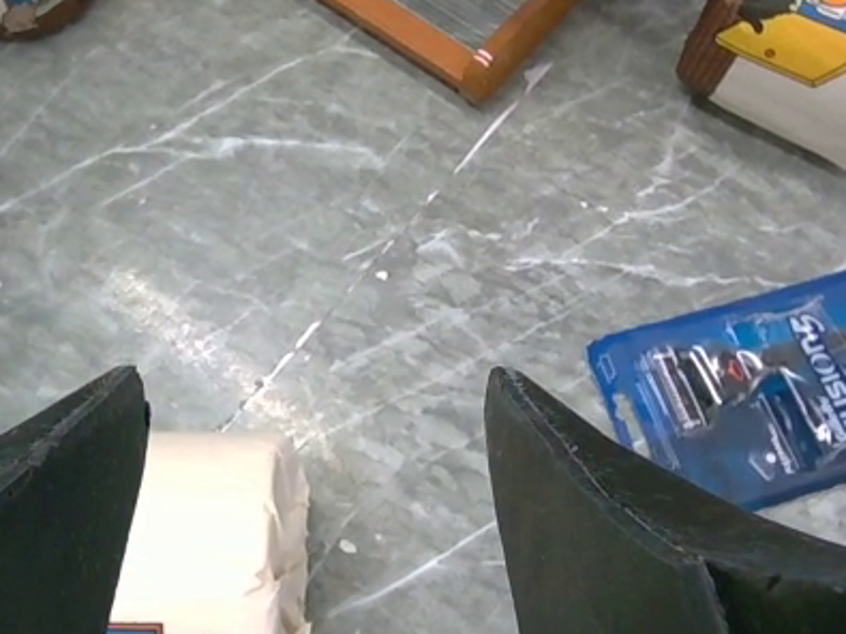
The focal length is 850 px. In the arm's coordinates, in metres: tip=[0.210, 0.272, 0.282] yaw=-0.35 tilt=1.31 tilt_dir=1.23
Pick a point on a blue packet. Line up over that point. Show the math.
Blue packet: pixel (808, 386)
Going straight down, the gripper lands at: (354, 569)
Gap right in the image ≈ 0.219 m
Gap up in the image ≈ 0.080 m
Image right, in the arm's axes = (cos(yaw), sin(yaw)) = (cos(-0.35), sin(-0.35)) = (0.939, -0.343)
Image up, in the arm's axes = (-sin(yaw), cos(yaw)) = (0.343, 0.939)
Move = gap right × image right + gap up × image up = 0.219 × (0.939, -0.343) + 0.080 × (0.343, 0.939) = (0.233, 0.000) m
Target = tip + move = (0.210, 0.272) + (0.233, 0.000) = (0.443, 0.272) m
Distance to move = √(0.233² + 0.000²) = 0.233 m
Lined up to begin with (within 0.02 m)? 0.233 ≥ 0.02, so no
